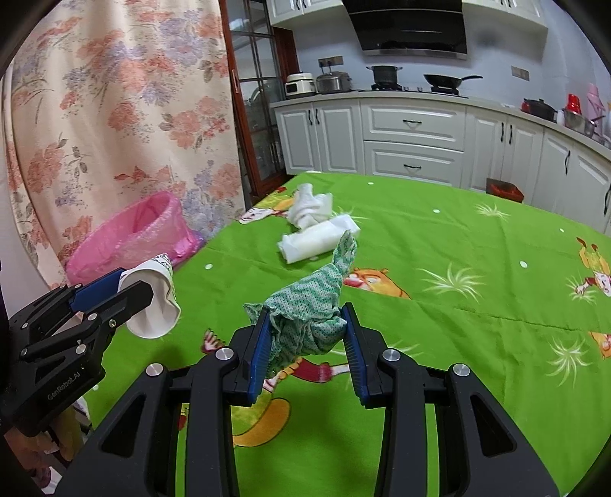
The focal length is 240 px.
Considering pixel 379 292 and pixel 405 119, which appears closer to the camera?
pixel 379 292

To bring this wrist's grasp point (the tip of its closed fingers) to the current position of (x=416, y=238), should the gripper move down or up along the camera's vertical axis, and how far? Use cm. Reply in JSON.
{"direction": "up", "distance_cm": 5.4}

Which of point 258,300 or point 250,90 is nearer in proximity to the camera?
point 258,300

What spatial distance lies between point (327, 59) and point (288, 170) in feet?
3.973

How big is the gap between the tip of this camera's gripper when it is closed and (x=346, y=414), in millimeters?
83

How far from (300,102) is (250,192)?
91.7cm

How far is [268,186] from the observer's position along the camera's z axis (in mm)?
2122

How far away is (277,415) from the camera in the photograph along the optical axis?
143 millimetres

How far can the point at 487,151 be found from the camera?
3.570 feet

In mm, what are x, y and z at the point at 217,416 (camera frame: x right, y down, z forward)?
(-23, 43, 48)

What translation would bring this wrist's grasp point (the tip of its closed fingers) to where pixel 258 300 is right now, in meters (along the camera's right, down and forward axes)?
(-0.051, 0.013, 0.109)

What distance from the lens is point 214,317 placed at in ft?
0.748

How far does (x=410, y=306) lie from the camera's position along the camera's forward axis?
200 millimetres

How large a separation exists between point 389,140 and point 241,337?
1.698 m

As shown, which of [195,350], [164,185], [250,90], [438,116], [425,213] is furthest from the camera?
[250,90]

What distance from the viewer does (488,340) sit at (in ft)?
0.487

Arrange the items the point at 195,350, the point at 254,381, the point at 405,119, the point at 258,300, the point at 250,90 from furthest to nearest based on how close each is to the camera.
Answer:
the point at 250,90, the point at 405,119, the point at 258,300, the point at 195,350, the point at 254,381

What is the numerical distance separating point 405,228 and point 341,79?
1881 millimetres

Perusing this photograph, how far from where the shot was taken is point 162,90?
417 mm

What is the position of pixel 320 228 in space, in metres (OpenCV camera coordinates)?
(0.016, -0.029, 0.281)

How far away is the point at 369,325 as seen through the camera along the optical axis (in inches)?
7.61

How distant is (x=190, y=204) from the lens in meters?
0.583

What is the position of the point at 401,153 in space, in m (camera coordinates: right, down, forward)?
(0.660, -0.693, 1.459)

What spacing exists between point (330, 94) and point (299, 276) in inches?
66.01

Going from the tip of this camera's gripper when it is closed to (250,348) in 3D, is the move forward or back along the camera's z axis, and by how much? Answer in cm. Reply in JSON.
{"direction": "back", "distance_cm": 4.9}

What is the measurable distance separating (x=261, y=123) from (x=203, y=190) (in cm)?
167.0
